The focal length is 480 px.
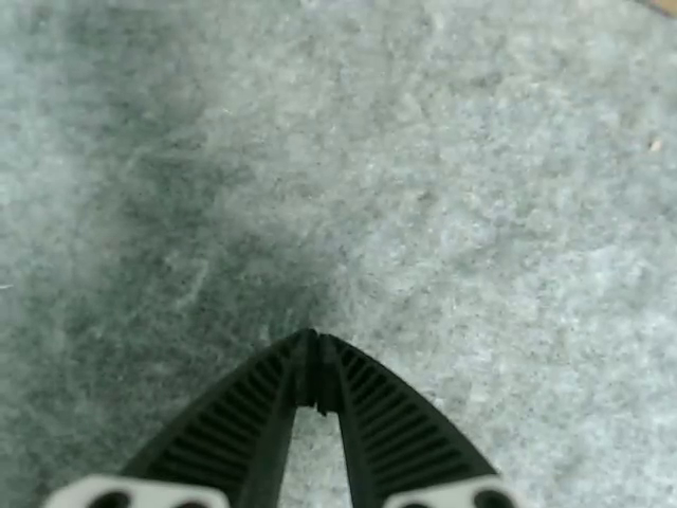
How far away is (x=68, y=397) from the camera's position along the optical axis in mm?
130

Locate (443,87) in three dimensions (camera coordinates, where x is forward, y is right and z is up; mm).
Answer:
(149, 29, 52)

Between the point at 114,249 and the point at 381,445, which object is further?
the point at 114,249

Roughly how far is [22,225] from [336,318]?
0.093 m

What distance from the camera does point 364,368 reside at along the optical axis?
0.354 ft

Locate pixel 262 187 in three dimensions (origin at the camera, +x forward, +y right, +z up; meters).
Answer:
(0.141, -0.026, 0.020)

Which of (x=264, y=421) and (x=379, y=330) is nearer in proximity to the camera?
(x=264, y=421)

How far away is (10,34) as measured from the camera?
146 mm

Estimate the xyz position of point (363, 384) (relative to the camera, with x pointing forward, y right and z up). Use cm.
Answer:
(10.5, 0.3, -2.9)

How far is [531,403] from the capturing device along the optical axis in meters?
0.136

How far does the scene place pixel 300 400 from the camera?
113 mm

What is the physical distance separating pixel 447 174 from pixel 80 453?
129 millimetres

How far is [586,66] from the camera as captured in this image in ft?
0.500

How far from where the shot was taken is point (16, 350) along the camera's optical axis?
131 millimetres

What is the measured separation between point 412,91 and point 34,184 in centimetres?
11.5

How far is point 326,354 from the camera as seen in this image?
0.373ft

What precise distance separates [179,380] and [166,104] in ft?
0.267

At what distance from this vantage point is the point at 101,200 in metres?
0.139

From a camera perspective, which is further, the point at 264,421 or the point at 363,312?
the point at 363,312

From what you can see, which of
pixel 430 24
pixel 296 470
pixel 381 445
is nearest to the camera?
pixel 381 445

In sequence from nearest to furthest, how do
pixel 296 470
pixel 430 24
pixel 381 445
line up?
pixel 381 445, pixel 296 470, pixel 430 24

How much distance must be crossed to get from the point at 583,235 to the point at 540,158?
2.7 centimetres

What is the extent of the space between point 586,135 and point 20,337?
6.90 inches
